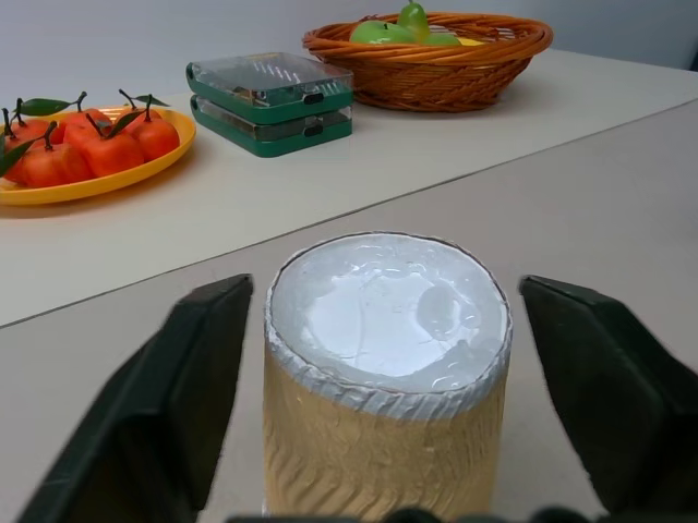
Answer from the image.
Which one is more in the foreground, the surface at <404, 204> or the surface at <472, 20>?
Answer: The surface at <404, 204>.
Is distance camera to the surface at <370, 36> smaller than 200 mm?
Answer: No.
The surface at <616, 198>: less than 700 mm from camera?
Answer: Yes.
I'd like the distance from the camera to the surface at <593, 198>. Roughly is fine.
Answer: 294 mm.
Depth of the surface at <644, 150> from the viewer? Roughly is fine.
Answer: 367 mm.
